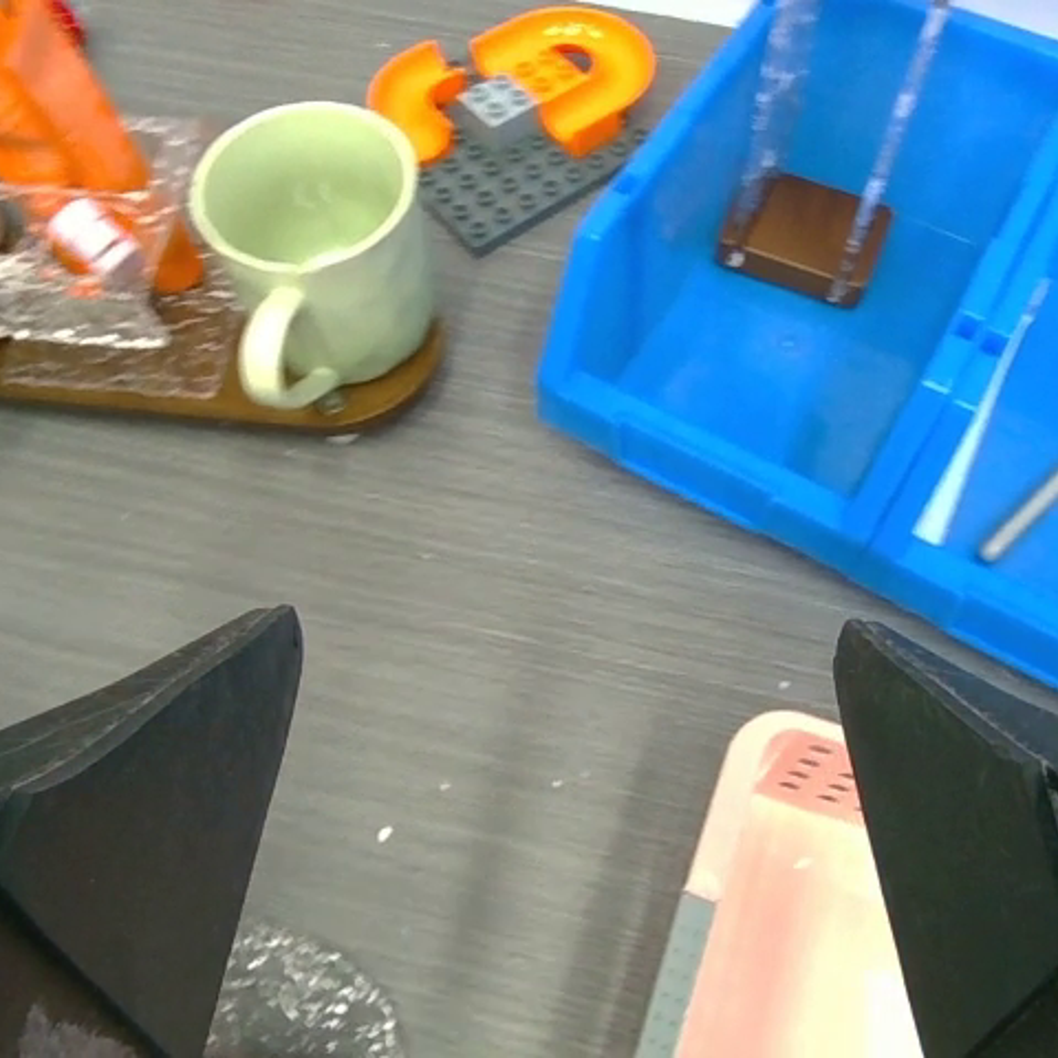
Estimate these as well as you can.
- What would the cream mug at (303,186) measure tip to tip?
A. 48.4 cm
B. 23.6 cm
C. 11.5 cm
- C. 11.5 cm
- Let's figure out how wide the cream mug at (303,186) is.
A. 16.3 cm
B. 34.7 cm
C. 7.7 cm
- C. 7.7 cm
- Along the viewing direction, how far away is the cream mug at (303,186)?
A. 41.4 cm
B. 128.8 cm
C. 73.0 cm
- A. 41.4 cm
